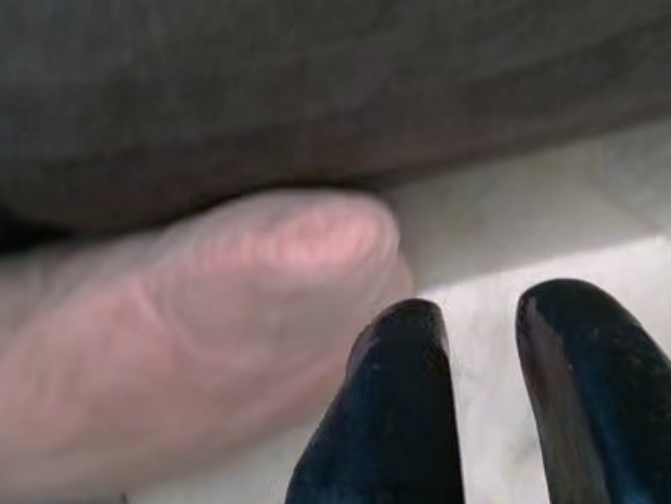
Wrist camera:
Tell me the distance from the viewpoint to the spot at (x=242, y=226). Give it in cm. No need to be exact.
Approximately 33 centimetres
Determine the distance from the spot at (x=89, y=415) to the spot at (x=525, y=99). Give it in cm. No need to be exact.
Approximately 28 centimetres
Depth check: which is nearer the camera, the spot at (x=525, y=99) or the spot at (x=89, y=415)?
The spot at (x=525, y=99)
At what distance from the camera does the spot at (x=242, y=232) appear? Give it in cm. No need to be exact.
Approximately 33 centimetres
is the camera less than 50 centimetres away from the spot at (x=60, y=367)
Yes
